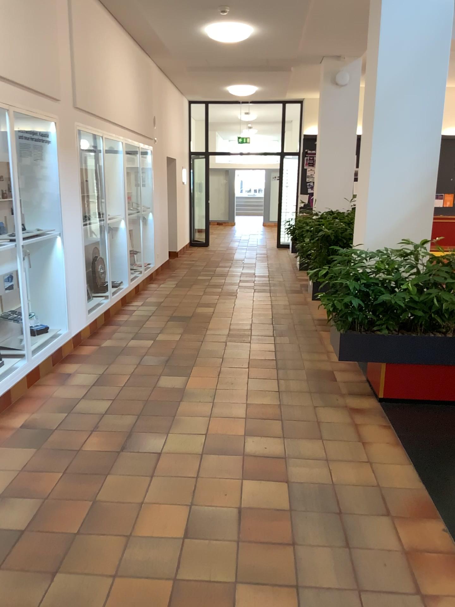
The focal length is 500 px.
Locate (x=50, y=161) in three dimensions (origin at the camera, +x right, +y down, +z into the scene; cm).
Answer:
(-157, -120, 447)

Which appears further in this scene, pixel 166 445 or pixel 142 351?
pixel 142 351

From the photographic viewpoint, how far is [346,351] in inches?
148

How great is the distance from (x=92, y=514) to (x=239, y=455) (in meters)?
0.93

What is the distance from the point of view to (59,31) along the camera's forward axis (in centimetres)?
439

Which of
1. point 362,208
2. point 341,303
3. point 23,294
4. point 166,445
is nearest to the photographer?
point 166,445

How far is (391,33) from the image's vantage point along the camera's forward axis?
4.13 meters

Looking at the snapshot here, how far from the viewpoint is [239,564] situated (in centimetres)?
218

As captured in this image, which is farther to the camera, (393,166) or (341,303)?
(393,166)

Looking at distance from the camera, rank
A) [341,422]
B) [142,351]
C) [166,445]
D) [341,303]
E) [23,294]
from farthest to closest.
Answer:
1. [142,351]
2. [23,294]
3. [341,303]
4. [341,422]
5. [166,445]

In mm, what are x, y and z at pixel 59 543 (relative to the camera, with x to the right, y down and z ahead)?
(-761, 1119, 2285)

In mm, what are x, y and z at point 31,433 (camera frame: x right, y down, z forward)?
(-1270, 889, 3258)

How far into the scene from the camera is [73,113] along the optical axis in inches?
189

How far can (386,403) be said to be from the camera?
3777 millimetres

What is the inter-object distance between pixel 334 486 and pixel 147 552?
1071mm

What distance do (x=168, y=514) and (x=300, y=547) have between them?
66 centimetres

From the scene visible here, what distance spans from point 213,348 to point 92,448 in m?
2.02

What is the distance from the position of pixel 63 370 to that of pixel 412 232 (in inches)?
130

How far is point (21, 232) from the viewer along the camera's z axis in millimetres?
3871

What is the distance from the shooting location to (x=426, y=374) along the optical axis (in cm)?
369

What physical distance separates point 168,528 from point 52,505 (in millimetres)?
632

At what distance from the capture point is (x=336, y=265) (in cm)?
395

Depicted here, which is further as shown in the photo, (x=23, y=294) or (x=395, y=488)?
(x=23, y=294)
